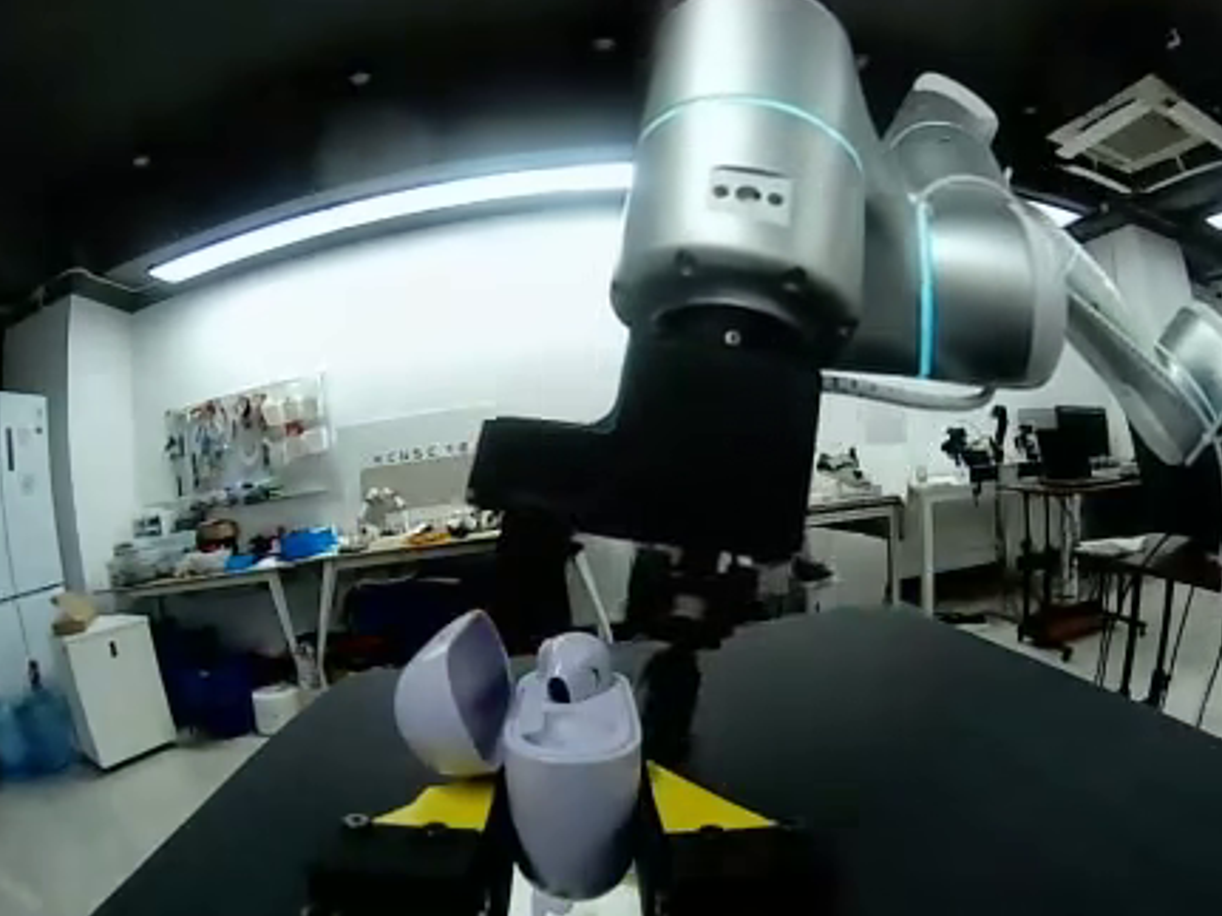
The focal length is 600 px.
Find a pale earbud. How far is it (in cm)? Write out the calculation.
Location: (576, 673)
Endpoints: (541, 678), (609, 655)
Apparent span = √((609 − 541)² + (678 − 655)²) = 72 px
Real span ≈ 1.4 cm
Depth = focal length × real span ÷ apparent span = 600 × 1.4 ÷ 72 = 11.7 cm
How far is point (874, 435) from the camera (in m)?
2.85
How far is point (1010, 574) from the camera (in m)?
3.02
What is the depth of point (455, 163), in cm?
248.1
